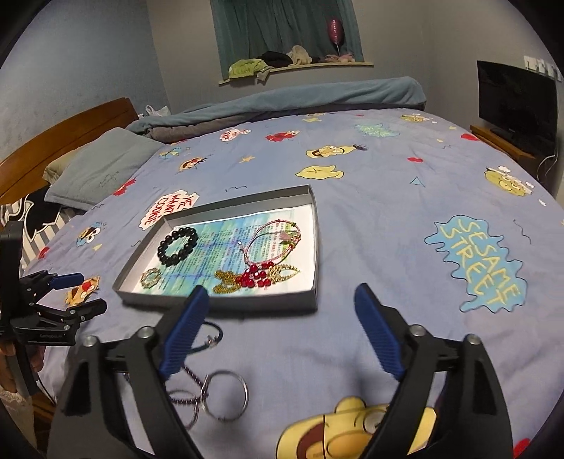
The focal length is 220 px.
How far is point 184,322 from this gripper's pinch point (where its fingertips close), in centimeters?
6.6

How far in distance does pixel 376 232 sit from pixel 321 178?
0.19 meters

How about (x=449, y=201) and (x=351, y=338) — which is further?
(x=449, y=201)

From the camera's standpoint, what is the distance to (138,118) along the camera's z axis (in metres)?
1.39

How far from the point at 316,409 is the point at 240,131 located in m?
1.04

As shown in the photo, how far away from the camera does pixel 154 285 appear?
0.28 meters

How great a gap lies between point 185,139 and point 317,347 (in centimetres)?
126.6

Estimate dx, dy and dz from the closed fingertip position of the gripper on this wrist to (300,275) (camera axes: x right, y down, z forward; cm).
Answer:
(2.2, 1.3, 10.6)

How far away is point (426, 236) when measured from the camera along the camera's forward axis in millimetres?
234

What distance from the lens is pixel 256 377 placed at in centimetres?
15.4

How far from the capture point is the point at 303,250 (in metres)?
0.27

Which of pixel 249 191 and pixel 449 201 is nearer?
pixel 449 201

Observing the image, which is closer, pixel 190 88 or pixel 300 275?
pixel 300 275

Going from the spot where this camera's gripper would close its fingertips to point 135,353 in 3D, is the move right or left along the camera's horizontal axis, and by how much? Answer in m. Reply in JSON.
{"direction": "left", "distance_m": 0.050}

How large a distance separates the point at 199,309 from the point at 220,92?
244.1 cm

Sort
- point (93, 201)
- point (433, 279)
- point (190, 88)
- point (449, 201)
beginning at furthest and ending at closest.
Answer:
point (190, 88), point (93, 201), point (449, 201), point (433, 279)

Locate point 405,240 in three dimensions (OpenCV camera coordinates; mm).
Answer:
(158, 11, 238)

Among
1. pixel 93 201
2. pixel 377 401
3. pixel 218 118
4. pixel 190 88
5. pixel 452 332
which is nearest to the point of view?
pixel 377 401

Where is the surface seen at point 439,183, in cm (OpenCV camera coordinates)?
(29.7, -8.8, 31.4)

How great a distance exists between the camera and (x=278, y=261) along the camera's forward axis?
0.860ft

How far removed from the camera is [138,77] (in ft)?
4.46

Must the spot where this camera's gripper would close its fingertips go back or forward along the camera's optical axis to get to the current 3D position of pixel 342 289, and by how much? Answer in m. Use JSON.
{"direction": "forward", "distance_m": 0.080}

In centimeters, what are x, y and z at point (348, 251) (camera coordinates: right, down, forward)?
(8.2, 2.5, 24.8)

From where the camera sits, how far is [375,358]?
0.14m

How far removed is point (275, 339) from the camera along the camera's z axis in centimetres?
18.2

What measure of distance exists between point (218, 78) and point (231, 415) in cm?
250.5

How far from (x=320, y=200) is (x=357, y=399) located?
290 millimetres
